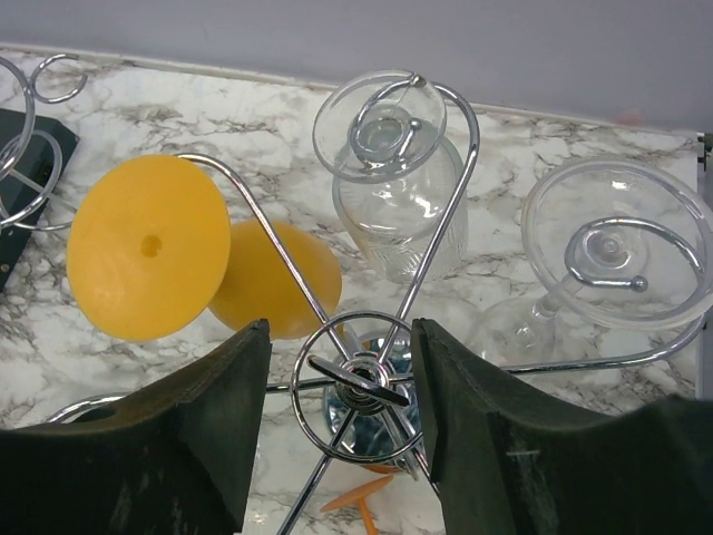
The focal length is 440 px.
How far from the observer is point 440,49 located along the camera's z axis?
51.1cm

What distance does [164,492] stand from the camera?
0.071 meters

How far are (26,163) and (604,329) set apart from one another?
2.390 feet

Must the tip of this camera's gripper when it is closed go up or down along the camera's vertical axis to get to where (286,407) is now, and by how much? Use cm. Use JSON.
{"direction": "down", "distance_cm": 13.0}

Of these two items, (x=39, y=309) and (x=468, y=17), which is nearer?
(x=468, y=17)

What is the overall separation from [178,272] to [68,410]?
0.452 meters

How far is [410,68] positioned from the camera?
552mm

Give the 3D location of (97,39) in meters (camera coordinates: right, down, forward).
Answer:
(-0.391, -0.344, 0.642)

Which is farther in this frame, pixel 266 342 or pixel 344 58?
pixel 344 58

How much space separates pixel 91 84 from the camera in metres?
0.644

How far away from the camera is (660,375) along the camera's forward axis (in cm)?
45.4

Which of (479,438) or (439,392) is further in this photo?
(439,392)

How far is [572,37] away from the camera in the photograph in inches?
17.89

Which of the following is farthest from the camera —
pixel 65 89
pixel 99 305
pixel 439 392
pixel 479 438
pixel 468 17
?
pixel 65 89

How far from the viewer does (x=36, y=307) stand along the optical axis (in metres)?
0.541

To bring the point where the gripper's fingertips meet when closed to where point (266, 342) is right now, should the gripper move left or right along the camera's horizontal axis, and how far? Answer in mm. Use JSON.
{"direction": "left", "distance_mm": 25}

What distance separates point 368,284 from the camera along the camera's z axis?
0.512m

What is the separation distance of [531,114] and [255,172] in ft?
1.203

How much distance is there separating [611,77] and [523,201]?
6.53 inches

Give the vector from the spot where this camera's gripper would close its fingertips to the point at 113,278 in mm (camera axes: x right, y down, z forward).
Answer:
(-94, -17, 26)

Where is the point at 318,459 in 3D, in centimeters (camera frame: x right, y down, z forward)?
(-4.4, 20.0, 45.9)

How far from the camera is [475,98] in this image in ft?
1.884

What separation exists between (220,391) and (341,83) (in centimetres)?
58.0

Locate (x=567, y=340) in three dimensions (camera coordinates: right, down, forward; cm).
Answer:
(22.6, 7.6, 47.2)

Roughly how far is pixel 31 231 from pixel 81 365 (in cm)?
20.4

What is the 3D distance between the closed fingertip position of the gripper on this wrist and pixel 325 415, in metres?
0.343

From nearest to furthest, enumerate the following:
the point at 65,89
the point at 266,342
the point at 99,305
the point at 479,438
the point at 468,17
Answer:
the point at 479,438 < the point at 266,342 < the point at 99,305 < the point at 468,17 < the point at 65,89
